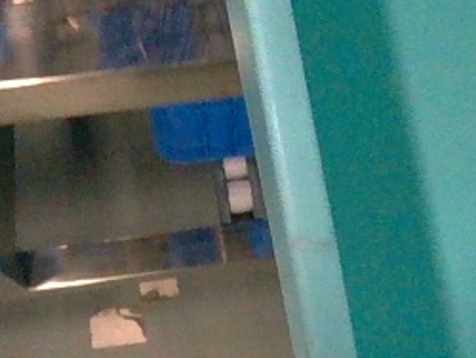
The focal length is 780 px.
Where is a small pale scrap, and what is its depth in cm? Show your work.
Pixel: (115, 326)
Edges: (91, 331), (140, 324)
Size in the image = sqrt((140 - 91)**2 + (331 - 324)**2) = 49 px
True size ~ 5.6 cm
Distance from the camera = focal length * true size / size in the image = 780 * 5.6 / 49 = 89.1 cm
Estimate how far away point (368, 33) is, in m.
0.165
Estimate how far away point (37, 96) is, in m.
0.308
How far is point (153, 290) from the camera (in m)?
0.904
